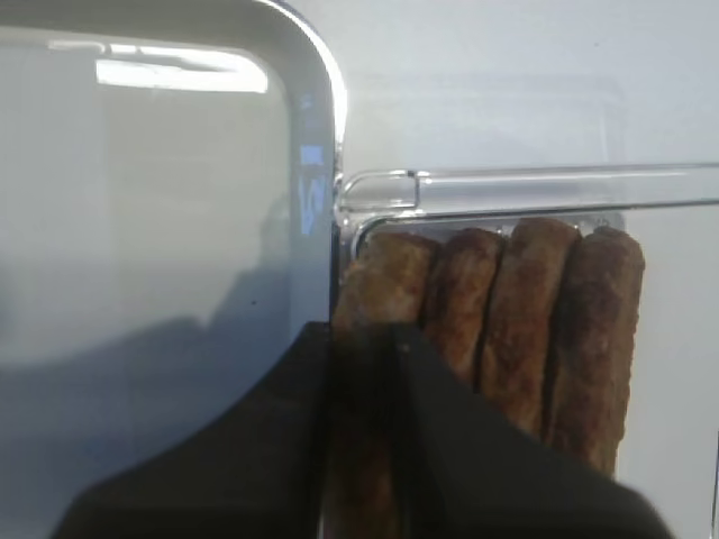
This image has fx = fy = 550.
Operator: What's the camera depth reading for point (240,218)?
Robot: Approximately 176 mm.
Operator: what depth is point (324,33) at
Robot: Approximately 177 mm.
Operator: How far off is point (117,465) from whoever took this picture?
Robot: Approximately 174 mm.
